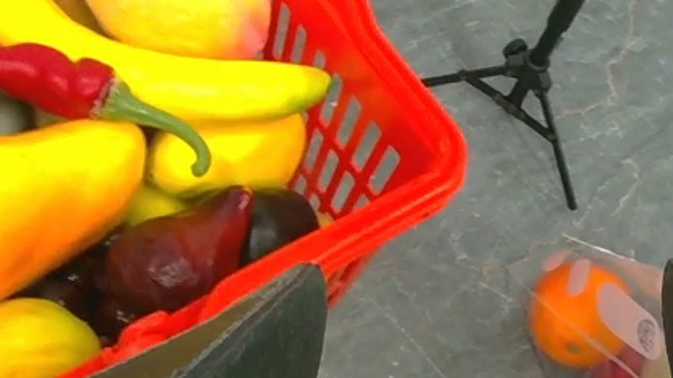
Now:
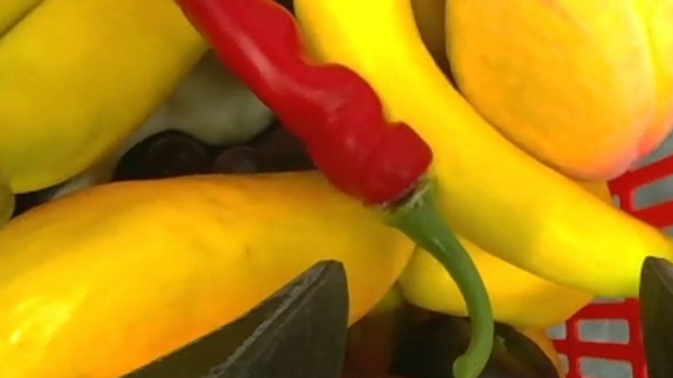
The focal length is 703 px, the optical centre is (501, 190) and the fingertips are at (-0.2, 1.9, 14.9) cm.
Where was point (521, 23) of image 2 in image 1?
out of view
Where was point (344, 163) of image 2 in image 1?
[59, 92]
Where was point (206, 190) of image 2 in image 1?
out of view
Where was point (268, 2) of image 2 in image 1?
out of view
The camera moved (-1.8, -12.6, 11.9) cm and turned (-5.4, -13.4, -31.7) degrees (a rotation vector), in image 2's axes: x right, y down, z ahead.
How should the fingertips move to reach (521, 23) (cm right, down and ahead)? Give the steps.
In image 1: out of view, so can't triangulate
Depth by eye ~ 18.8 cm
Right of the camera = (x - centre x) * depth / focal length = (521 - 501) * 18.8 / 703 = 0.5 cm
Down from the camera = (y - centre y) * depth / focal length = (23 - 190) * 18.8 / 703 = -4.5 cm
Offset = (right, down, depth) - fingertips = (0.5, -4.5, 18.8) - (-0.2, 1.9, 14.9) = (0.7, -6.4, 3.9) cm
Would closing now pinch that exact spot? no
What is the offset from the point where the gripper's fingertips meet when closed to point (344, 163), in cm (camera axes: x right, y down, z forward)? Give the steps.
In image 1: (59, 92)
Lens distortion: small
Without the rotation = (59, 92) rotated by (5.4, 13.4, 31.7) degrees = (368, -124)
Parallax in y = -124 - 163 = -287 px
Pixels from centre = -124 - 190 = -314 px
Depth = (focal length * move down - pixels from centre * move ahead) / parallax = (703 * (-12.6) - (-314) * 11.9) / (-287) = (-8857.8 - (-3736.6)) / (-287) = -5121.2 / (-287) = 17.8 cm
Right of the camera = (x - centre x) * depth / focal length = (344 - 501) * 17.8 / 703 = -4.0 cm
Down from the camera = (y - centre y) * depth / focal length = (163 - 190) * 17.8 / 703 = -0.7 cm
Offset = (right, down, depth) - fingertips = (-4.0, -0.7, 17.8) - (-0.2, 1.9, 14.9) = (-3.8, -2.6, 2.9) cm
Would closing now pinch that exact spot? no
